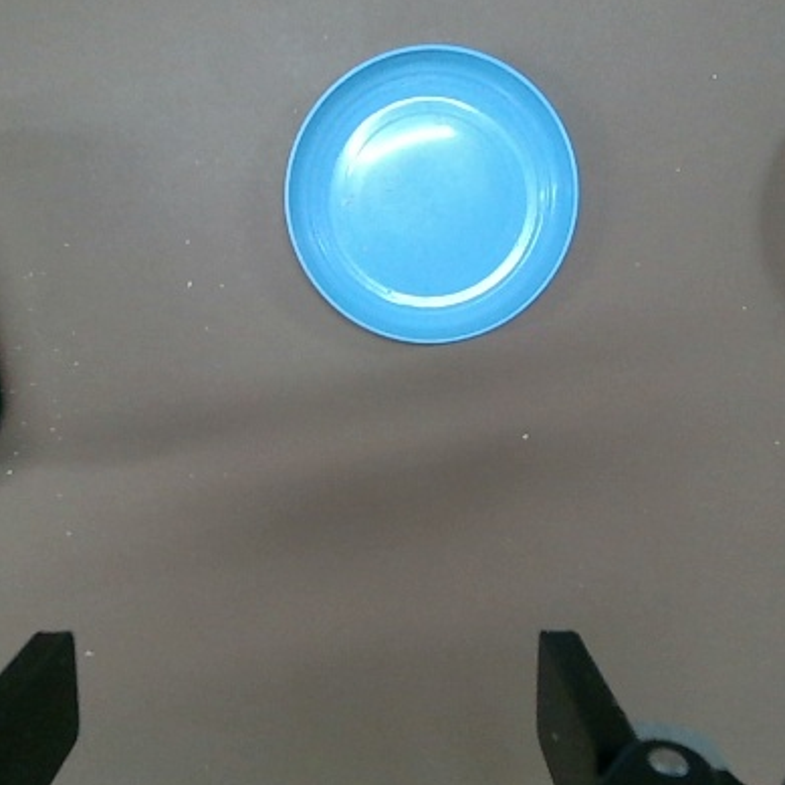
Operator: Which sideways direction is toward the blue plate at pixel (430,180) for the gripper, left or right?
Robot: right
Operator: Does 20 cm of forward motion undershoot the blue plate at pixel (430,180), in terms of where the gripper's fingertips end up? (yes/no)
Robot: yes
